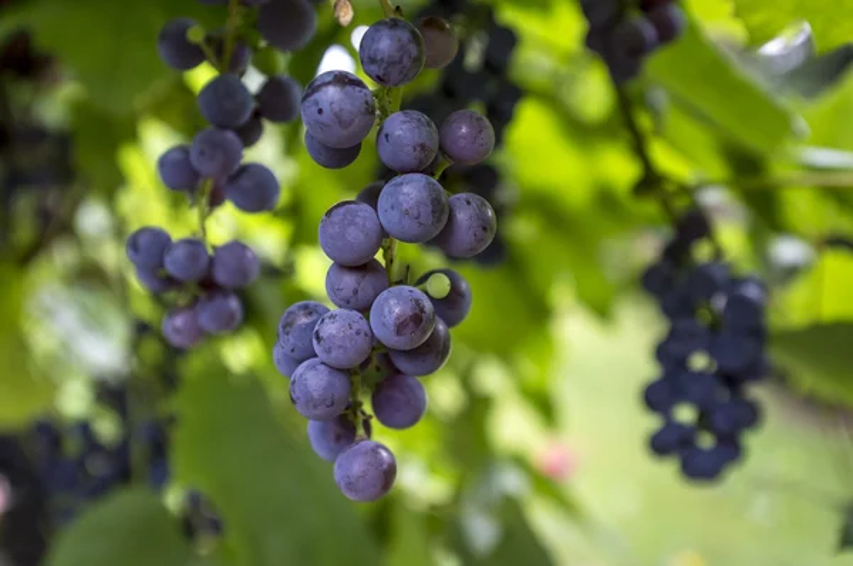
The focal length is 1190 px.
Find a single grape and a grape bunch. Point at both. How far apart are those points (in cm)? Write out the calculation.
Single grape: at (339, 108), depth ≈ 27.1 cm
Grape bunch: at (358, 282), depth ≈ 28.5 cm
Gap in the image plane ≈ 4.0 cm
Depth gap = 28.5 - 27.1 = 1.4 cm
Total distance = √(gap in the image plane² + depth gap²) = √(4.0² + 1.4²) = 4.2 cm
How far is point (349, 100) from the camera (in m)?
0.271
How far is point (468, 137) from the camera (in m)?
0.282
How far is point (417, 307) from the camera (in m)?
0.273
